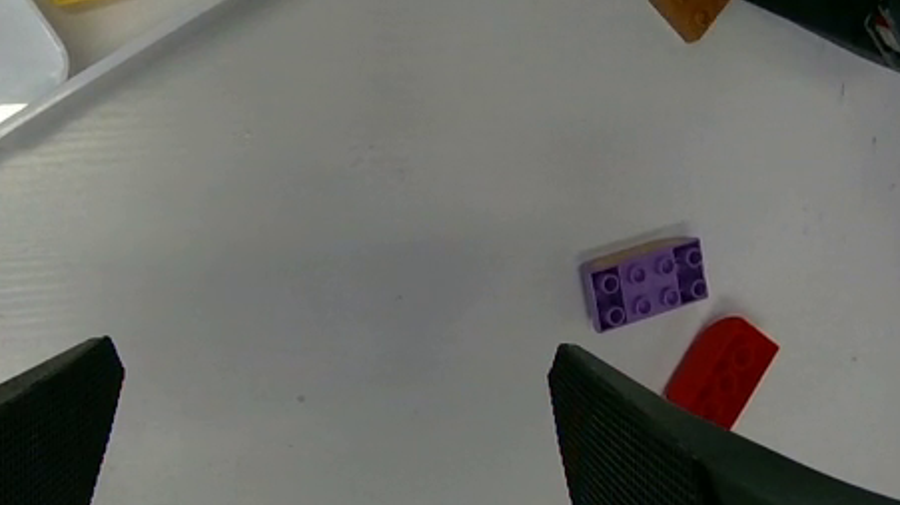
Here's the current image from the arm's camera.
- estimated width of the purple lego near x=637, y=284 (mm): 34
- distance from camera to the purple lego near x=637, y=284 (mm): 374
